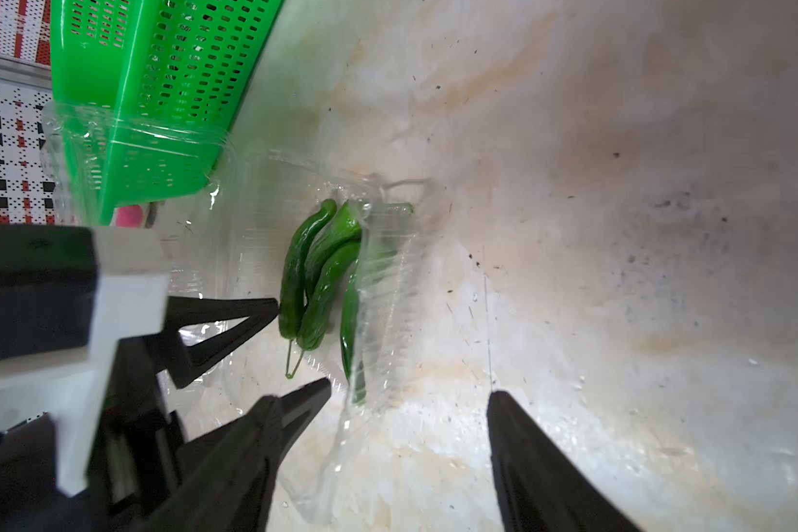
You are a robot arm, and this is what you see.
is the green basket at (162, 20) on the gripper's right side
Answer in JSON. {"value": false}
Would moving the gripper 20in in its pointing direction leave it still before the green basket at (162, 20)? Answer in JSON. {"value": false}
